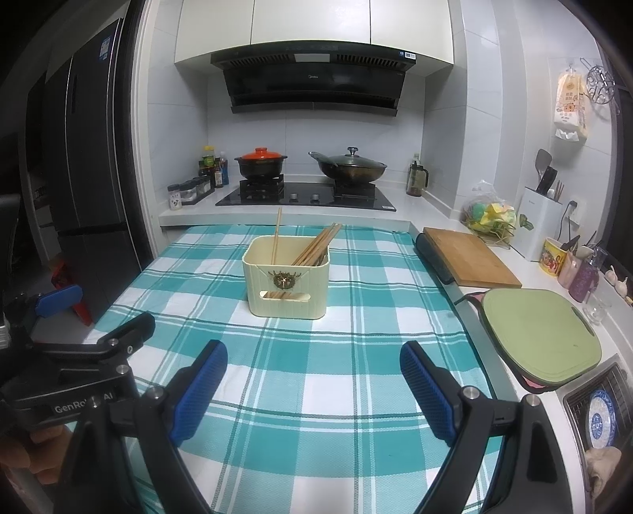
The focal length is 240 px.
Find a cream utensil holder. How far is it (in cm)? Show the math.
Pixel: (306, 282)
Opposite edges: (244, 274), (328, 278)
Size in the image = sqrt((328 - 244)^2 + (278 - 274)^2) = 84 px
Real size: about 15.5 cm
Depth = focal length * real size / size in the image = 240 * 15.5 / 84 = 44.3 cm
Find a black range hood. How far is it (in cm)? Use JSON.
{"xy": [335, 75], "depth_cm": 86.9}
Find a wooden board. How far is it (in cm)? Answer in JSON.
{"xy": [473, 265], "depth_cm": 53.1}
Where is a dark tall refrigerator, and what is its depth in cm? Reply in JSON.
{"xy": [104, 252], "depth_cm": 91.6}
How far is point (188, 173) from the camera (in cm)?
105.9
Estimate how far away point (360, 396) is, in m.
0.337
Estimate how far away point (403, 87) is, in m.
0.998
